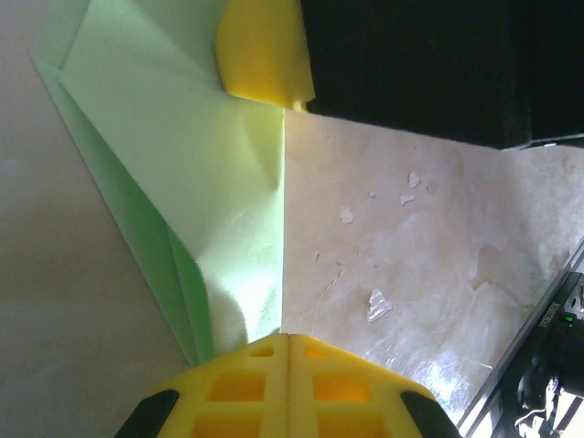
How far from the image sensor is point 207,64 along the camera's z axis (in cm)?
9.0

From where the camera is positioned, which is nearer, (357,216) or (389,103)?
(389,103)

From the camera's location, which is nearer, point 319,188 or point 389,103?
point 389,103

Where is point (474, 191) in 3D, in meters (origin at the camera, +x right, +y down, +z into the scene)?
(0.105, -0.017, 0.199)

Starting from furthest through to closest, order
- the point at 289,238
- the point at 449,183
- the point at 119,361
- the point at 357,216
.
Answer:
the point at 449,183
the point at 357,216
the point at 289,238
the point at 119,361

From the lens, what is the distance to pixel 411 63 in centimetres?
5.7

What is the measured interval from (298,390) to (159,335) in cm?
4.0

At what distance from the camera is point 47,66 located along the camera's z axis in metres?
0.070

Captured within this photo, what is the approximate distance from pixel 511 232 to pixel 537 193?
61mm

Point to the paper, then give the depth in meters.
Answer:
(182, 182), 0.088 meters

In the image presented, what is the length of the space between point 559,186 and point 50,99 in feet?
1.250

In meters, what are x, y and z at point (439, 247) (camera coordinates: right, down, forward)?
(0.076, 0.013, 0.177)

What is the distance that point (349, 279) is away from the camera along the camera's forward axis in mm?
134

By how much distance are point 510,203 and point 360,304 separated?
0.163 m

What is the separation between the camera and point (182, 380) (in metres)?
0.068

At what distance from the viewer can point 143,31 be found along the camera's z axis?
0.080 meters

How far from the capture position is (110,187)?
78 millimetres

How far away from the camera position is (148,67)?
3.19 inches
